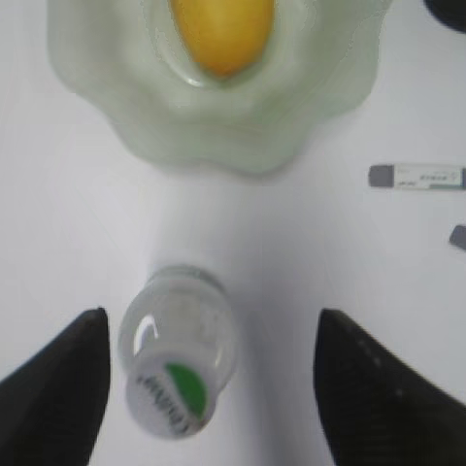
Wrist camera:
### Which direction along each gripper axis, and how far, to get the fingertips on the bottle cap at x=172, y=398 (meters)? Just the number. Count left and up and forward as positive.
0.012, -0.040, 0.029

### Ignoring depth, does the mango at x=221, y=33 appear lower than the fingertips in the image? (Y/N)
N

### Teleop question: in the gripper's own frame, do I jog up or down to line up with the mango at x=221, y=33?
up

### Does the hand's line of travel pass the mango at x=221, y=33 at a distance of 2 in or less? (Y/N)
N

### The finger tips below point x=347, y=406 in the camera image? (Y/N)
N

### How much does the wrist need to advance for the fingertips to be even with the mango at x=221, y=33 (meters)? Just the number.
0.203

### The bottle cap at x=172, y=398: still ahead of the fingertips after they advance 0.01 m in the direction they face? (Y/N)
Y

